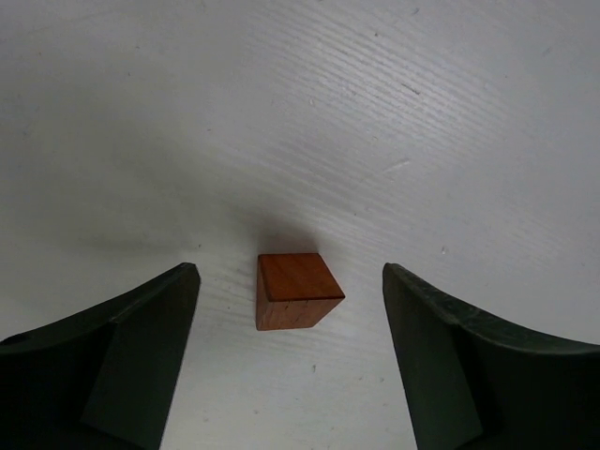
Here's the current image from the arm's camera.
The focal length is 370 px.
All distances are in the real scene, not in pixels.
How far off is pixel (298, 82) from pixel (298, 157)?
Roughly 2.9 cm
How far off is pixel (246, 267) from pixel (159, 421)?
Roughly 7.1 cm
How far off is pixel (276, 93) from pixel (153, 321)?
Roughly 9.3 cm
